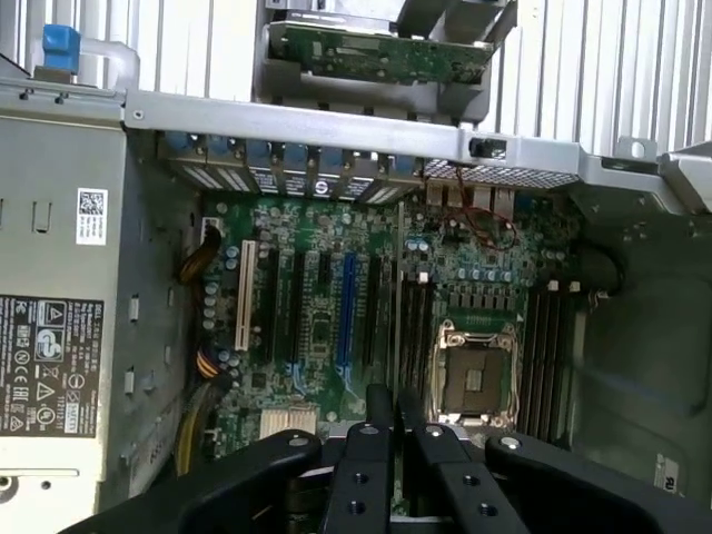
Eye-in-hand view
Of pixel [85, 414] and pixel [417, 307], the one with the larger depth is pixel [417, 307].
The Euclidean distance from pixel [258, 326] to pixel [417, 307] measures 0.132 m.
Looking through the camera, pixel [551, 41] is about 0.406 m away.
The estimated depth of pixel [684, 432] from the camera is 0.280 m.
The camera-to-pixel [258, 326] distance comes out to 0.354 m.
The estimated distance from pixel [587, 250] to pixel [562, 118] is 0.130 m.
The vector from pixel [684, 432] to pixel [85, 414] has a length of 0.351 m.
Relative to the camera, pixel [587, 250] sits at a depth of 0.379 m.
